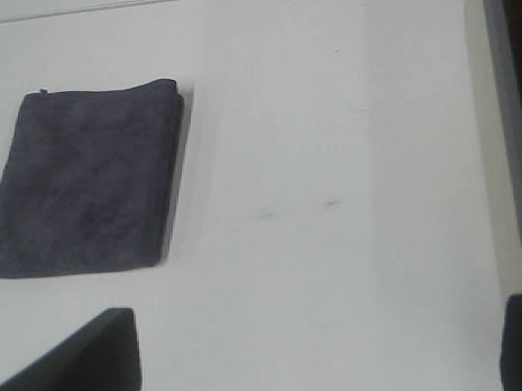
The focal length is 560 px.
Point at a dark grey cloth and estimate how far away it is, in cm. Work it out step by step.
Location: (82, 201)
Edge pixels: (71, 274), (97, 92)
Size in the image = sqrt((97 - 71)^2 + (274 - 92)^2) = 184 px
Real size ≈ 17.0 cm
Distance = focal length * real size / size in the image = 560 * 17.0 / 184 = 51.7 cm
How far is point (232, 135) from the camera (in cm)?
49.8
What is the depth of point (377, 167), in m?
0.460
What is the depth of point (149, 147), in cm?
48.2
